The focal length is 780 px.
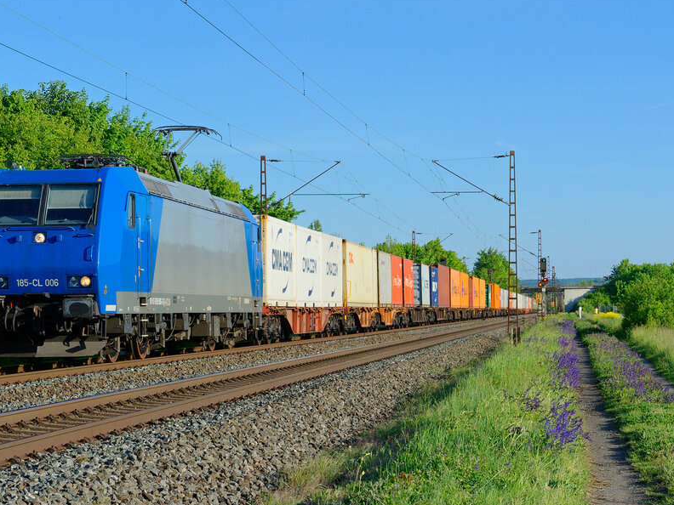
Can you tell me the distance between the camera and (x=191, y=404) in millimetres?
11837

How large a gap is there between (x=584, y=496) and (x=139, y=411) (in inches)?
248

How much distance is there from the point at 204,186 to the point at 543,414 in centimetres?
5369

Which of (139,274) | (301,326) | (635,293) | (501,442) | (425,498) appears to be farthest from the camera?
(635,293)

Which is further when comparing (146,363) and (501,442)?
(146,363)

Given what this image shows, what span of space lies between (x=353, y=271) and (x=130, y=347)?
60.0ft

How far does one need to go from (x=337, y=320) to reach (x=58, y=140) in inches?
980

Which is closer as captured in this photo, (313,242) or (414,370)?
(414,370)

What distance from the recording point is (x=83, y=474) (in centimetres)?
698

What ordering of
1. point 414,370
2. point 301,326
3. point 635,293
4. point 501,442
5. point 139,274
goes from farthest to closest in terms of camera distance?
point 635,293
point 301,326
point 414,370
point 139,274
point 501,442

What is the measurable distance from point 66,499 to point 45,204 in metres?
10.3

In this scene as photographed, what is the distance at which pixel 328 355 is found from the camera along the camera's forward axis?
71.9 feet

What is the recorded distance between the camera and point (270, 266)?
26.3m

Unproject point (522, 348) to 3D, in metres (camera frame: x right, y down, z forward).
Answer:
(5.32, 2.76, 22.48)

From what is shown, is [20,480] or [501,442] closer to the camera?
[20,480]

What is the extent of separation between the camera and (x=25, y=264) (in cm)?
1517

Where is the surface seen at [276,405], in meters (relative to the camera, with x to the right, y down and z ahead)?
(-0.97, 2.44, 12.24)

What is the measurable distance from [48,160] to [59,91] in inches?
1004

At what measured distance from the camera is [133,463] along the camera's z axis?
298 inches

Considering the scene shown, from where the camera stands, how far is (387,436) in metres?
11.2

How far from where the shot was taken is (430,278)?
52.4 meters

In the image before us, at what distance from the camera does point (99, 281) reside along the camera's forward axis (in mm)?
14941

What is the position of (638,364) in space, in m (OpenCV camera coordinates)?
(7.84, 2.92, 20.38)
